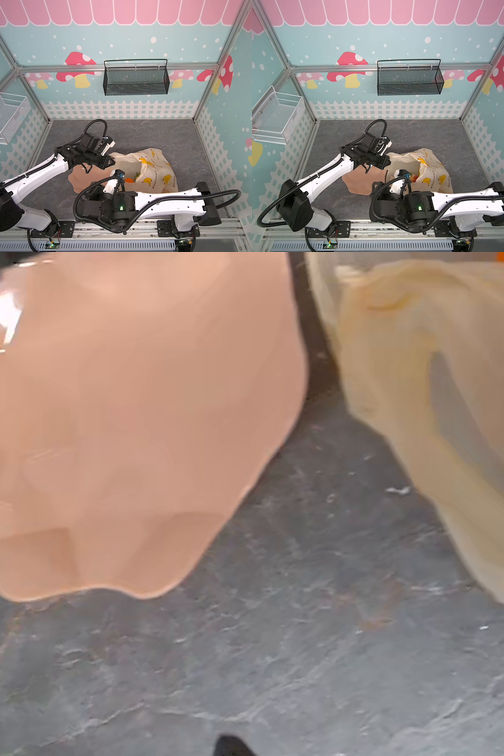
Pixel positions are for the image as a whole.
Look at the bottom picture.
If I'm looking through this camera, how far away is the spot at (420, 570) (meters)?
The depth is 0.326 meters.
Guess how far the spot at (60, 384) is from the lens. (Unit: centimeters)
The spot at (60, 384) sits about 38.7 centimeters away.
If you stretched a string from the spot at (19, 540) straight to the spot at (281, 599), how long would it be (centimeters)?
Best guess: 14.5 centimeters.
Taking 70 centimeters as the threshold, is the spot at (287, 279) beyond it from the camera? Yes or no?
No
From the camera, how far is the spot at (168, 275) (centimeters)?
It's 35.7 centimeters away.
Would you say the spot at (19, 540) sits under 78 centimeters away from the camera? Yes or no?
Yes
